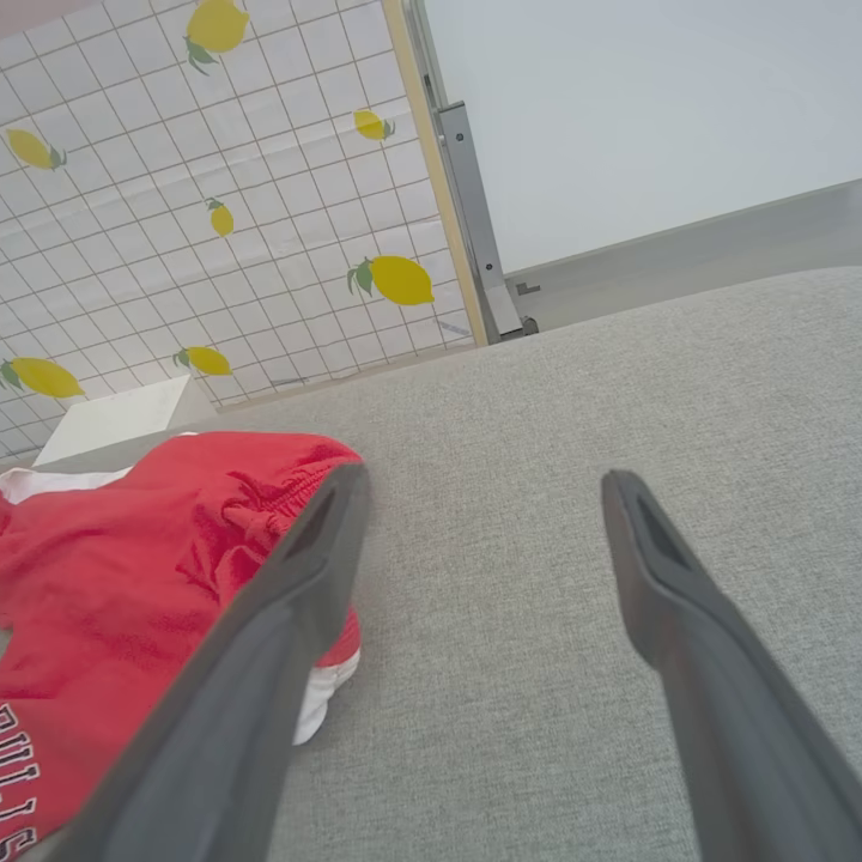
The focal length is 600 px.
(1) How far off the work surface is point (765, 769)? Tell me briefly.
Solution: Its height is 146 mm.
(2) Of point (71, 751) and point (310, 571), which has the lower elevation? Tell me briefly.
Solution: It's point (71, 751).
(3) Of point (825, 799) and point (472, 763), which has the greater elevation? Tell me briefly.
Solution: Point (825, 799) is higher.
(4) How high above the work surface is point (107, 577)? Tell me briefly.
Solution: Its height is 33 mm.
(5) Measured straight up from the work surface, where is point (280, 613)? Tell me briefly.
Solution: It's 154 mm up.
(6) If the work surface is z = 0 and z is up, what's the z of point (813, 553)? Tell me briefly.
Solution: Its height is 0 mm.
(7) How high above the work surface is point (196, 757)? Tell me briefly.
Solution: It's 159 mm up.
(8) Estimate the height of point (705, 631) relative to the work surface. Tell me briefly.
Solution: It's 143 mm up.
